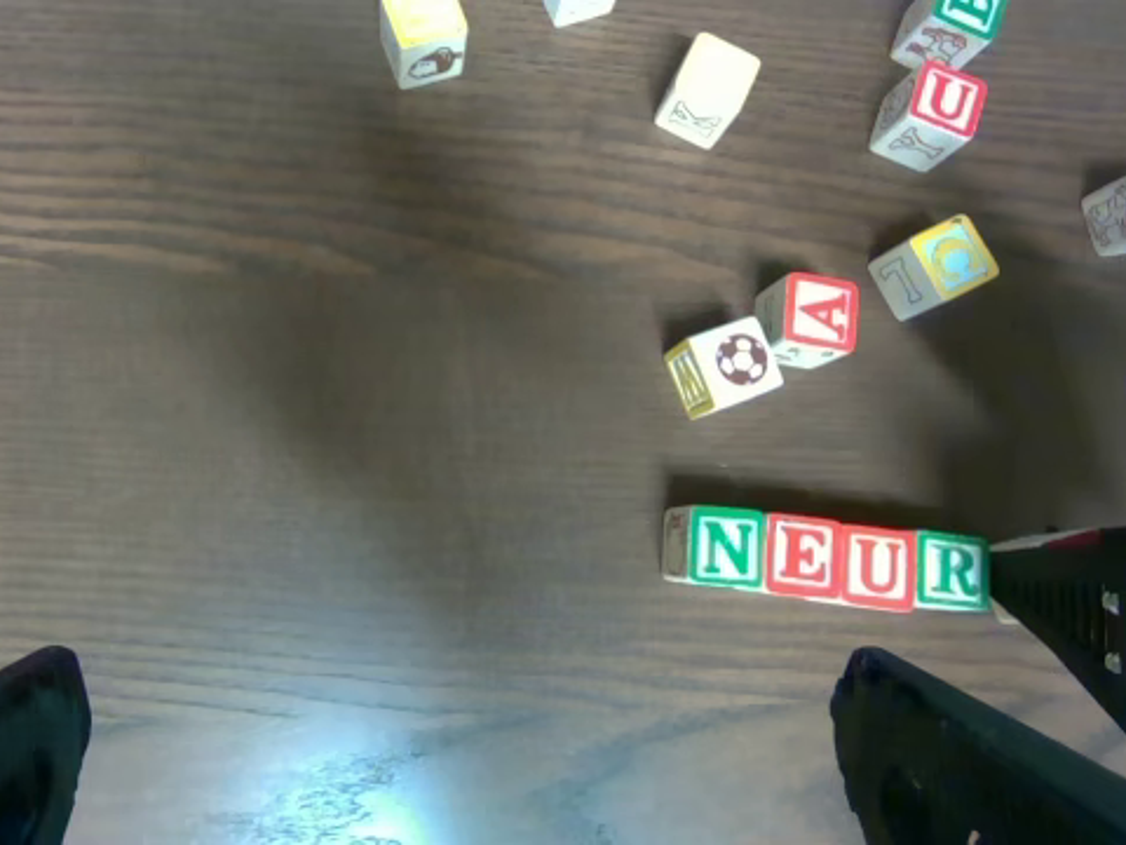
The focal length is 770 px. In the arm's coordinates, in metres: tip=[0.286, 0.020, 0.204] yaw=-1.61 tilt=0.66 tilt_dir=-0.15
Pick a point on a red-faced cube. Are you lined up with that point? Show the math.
Red-faced cube: at (810, 303)
Spot straight below the gripper: (405, 612)
Offset right in the picture ≈ 0.159 m
Offset up in the picture ≈ 0.122 m
Picture right, in the arm's axes = (cos(yaw), sin(yaw)) = (cos(-1.61), sin(-1.61)) = (-0.039, -0.999)
Picture up, in the arm's axes = (-sin(yaw), cos(yaw)) = (0.999, -0.039)
Move = offset right · picture right + offset up · picture up = 0.159 · (-0.039, -0.999) + 0.122 · (0.999, -0.039) = (0.116, -0.164) m
Target = tip + move = (0.286, 0.020) + (0.116, -0.164) = (0.402, -0.144) m
Distance to move = √(0.116² + (-0.164)²) = 0.201 m
Lined up (within 0.02 m)? 0.201 ≥ 0.02, so no
